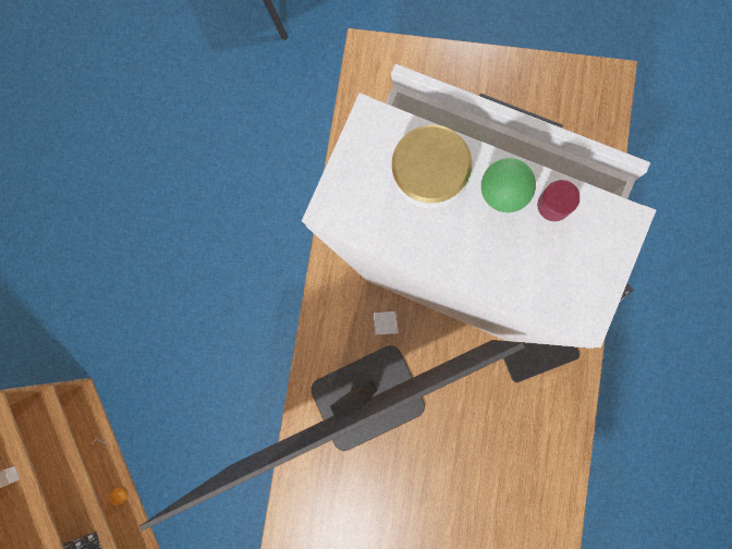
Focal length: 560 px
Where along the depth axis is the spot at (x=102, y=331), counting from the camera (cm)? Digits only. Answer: 227
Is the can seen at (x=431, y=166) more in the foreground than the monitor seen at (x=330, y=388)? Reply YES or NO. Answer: YES.
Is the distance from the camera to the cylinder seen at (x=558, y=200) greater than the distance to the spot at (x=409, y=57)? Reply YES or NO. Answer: NO.
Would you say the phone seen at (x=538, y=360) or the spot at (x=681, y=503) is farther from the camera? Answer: spot at (x=681, y=503)
